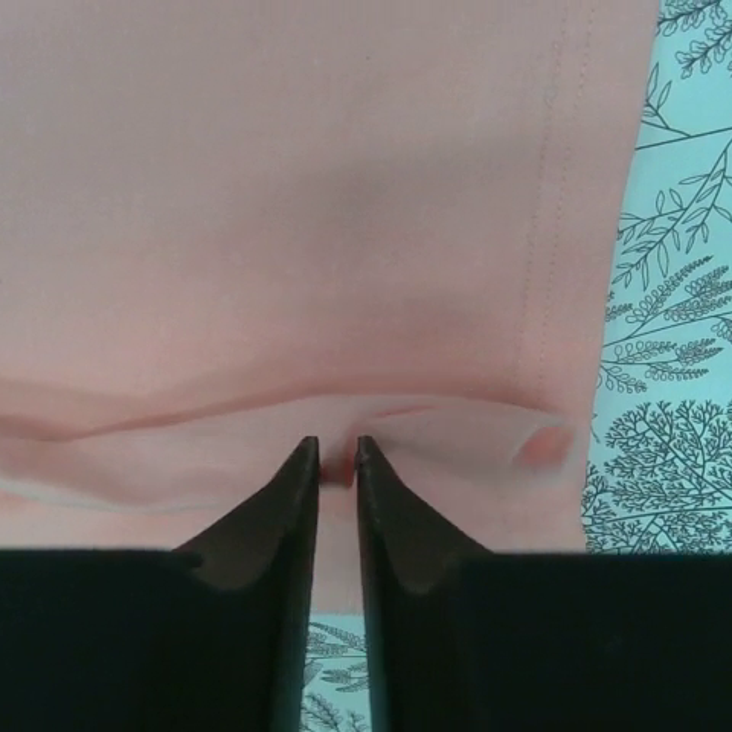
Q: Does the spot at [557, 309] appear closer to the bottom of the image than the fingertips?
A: no
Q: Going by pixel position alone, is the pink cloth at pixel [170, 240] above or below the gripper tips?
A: above
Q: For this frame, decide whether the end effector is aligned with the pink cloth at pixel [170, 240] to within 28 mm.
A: no
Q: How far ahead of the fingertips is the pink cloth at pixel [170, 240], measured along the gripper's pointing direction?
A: 0.079 m
